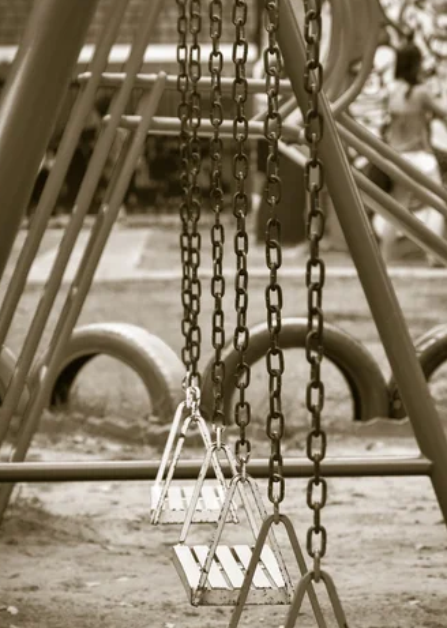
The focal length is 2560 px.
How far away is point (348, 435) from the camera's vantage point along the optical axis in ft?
36.7

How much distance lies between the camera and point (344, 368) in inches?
422

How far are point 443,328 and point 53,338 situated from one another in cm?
346

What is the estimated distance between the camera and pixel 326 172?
21.4 feet

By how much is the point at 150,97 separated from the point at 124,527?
1626 mm

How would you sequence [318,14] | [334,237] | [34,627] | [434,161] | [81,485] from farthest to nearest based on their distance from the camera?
[334,237] → [434,161] → [81,485] → [34,627] → [318,14]

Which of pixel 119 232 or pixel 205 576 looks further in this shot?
pixel 119 232

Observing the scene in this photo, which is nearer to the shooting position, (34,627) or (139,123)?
(34,627)

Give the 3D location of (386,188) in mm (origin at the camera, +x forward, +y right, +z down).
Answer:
(22866, 1457, -1121)

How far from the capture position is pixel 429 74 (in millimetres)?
27229

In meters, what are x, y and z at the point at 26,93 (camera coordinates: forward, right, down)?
(5.74, -0.44, -0.50)

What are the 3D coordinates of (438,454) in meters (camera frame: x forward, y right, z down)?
(6.87, 0.58, 0.38)

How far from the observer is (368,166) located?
22.4 meters

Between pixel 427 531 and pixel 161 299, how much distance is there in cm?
1079

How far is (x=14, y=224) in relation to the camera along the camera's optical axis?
5.79 meters

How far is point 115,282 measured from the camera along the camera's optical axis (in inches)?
826

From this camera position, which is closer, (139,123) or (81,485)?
(139,123)

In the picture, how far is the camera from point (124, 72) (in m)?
7.77

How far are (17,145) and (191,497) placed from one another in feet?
3.12

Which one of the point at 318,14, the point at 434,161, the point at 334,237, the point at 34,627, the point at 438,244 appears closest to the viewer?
the point at 318,14

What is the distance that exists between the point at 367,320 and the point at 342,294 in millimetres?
2500

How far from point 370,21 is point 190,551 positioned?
2473 millimetres

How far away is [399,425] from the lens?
436 inches
